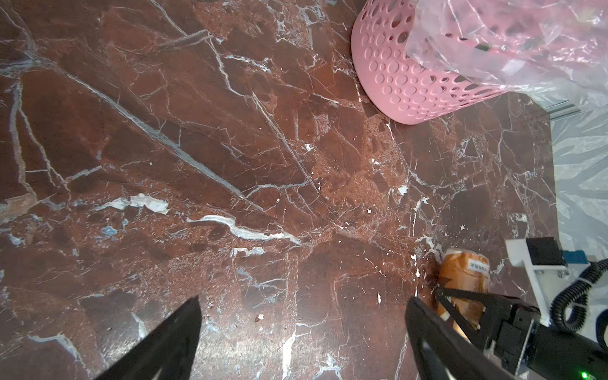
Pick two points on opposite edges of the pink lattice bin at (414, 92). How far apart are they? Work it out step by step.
Actual size ≈ 18.2 cm
Edge pixels: (356, 19), (452, 111)
Apparent size = √((452 − 356)² + (111 − 19)²) = 133 px
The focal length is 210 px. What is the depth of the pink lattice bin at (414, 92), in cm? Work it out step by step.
Distance from the camera = focal length × actual size ÷ apparent size = 210 × 18.2 ÷ 133 = 28.7 cm
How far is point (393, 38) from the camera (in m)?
0.251
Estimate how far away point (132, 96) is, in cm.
20.8
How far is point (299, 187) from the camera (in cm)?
26.8
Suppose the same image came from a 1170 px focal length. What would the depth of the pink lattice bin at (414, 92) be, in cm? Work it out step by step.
Distance from the camera = focal length × actual size ÷ apparent size = 1170 × 18.2 ÷ 133 = 160.1 cm
